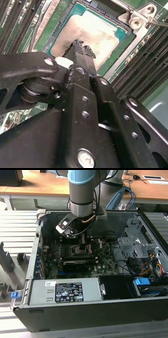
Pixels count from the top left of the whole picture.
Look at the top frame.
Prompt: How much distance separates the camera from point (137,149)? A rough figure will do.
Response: The depth is 8 centimetres.

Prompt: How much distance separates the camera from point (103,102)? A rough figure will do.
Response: The depth is 11 centimetres.

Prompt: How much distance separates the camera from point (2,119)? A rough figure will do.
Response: The depth is 22 centimetres.

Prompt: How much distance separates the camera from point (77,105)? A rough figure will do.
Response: The depth is 8 centimetres.

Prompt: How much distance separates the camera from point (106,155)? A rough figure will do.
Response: The depth is 8 centimetres.

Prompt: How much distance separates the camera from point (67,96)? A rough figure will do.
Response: The depth is 9 centimetres.

